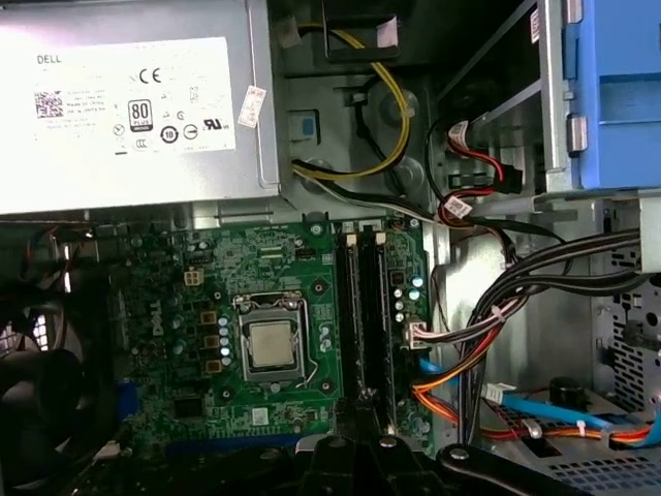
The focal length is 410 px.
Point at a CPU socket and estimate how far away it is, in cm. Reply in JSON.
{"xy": [274, 317], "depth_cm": 30.1}
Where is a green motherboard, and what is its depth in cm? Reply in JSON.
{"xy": [232, 310], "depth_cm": 30.5}
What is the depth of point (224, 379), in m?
0.308
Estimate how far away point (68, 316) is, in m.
0.224
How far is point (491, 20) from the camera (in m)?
0.212
